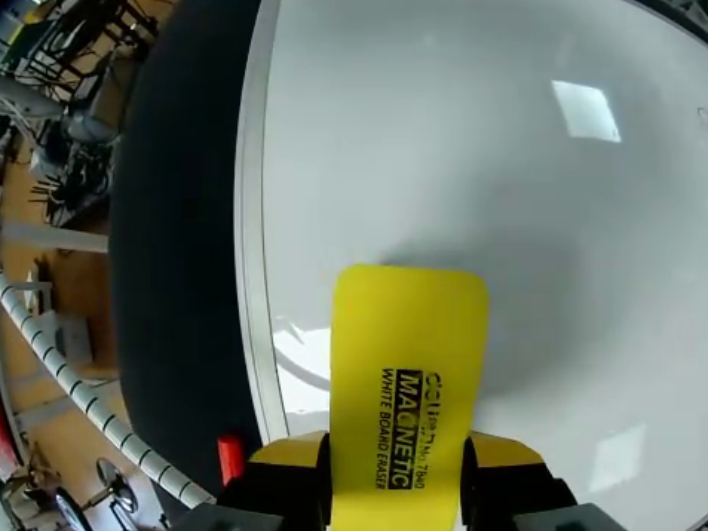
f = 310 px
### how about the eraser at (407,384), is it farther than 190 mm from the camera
no

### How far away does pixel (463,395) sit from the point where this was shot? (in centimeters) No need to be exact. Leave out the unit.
8

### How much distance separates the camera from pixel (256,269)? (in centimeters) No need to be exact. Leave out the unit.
16

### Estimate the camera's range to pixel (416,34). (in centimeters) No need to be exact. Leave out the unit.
16

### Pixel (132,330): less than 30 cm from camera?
yes

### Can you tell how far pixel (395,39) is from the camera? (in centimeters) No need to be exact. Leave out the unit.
16

